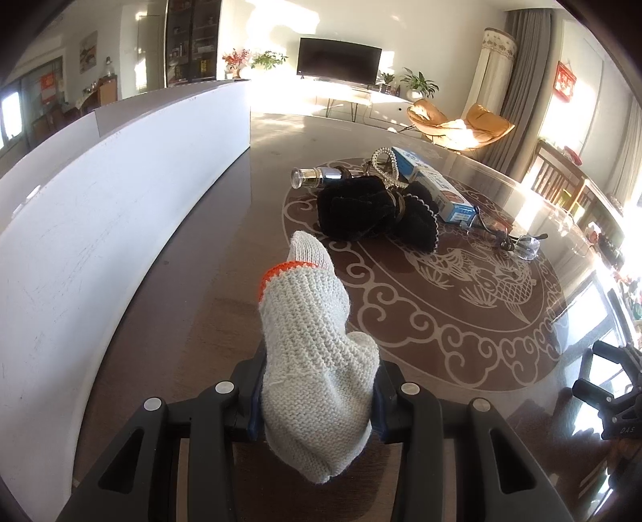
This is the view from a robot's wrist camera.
**Please compare the dark television and the white knitted glove near (x=319, y=370) and say which is nearer to the camera.**
the white knitted glove

**Give your best guess for how wide the white knitted glove near (x=319, y=370) is.**
4.3 centimeters

**Distance, the dark television near (x=317, y=64) to the white knitted glove near (x=319, y=370)?**
301.1 centimeters

